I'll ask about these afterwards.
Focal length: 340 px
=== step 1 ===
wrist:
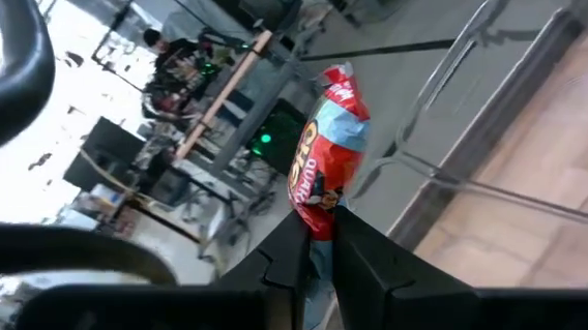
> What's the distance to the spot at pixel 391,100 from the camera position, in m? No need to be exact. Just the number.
2.2
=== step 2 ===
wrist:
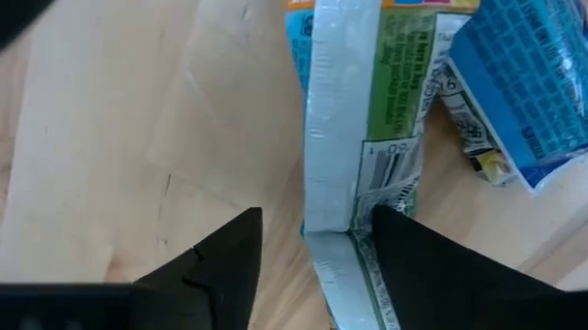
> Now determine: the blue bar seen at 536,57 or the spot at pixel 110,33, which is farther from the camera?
spot at pixel 110,33
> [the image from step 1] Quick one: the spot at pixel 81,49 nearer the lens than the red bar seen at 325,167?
No
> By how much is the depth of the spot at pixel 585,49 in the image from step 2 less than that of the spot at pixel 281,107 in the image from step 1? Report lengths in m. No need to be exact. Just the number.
2.7
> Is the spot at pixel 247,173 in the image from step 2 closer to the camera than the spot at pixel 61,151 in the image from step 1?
Yes
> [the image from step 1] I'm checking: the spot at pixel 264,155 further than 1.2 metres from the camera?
Yes
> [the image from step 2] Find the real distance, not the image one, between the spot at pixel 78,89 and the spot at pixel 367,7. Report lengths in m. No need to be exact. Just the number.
0.1
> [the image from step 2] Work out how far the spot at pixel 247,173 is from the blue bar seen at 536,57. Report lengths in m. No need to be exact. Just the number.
0.1
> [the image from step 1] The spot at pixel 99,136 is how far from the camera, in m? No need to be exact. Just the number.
2.9
